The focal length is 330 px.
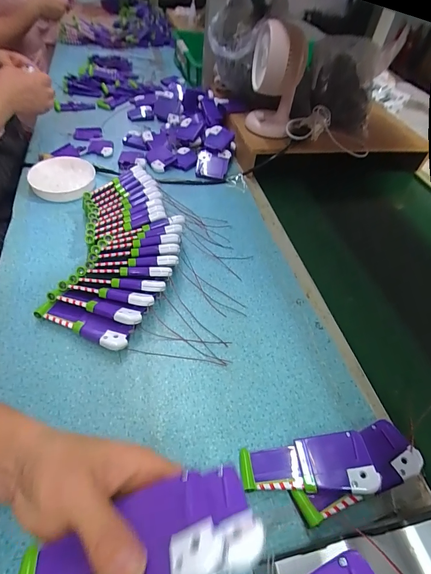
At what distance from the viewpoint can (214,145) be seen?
2.242ft

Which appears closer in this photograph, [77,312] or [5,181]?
[77,312]

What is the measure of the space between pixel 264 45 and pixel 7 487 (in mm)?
775

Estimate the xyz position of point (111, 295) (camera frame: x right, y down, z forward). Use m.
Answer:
(-0.128, 0.010, 0.405)

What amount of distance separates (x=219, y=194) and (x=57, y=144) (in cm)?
37.8

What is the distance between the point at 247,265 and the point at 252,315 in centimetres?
9.4

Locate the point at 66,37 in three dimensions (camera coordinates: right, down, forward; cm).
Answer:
(-55.7, -93.4, 122.4)

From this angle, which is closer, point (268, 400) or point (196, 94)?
point (268, 400)

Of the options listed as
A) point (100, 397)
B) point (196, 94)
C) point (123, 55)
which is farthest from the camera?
point (123, 55)

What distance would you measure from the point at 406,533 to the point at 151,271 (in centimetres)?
34.6

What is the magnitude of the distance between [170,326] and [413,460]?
0.293 metres

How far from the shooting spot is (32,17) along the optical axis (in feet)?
4.014

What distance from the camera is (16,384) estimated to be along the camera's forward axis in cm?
35.5

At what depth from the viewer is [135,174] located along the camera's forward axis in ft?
1.826

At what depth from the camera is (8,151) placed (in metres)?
0.668

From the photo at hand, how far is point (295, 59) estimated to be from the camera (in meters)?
0.594

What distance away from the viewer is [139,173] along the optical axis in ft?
1.838

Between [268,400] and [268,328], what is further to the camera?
[268,328]

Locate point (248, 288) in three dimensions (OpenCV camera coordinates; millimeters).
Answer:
(48, 3, 477)

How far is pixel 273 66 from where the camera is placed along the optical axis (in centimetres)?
60.6

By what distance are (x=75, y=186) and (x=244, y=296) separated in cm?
34.7

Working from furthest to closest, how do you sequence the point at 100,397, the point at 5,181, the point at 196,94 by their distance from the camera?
the point at 196,94 → the point at 5,181 → the point at 100,397

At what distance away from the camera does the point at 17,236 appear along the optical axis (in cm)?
50.1
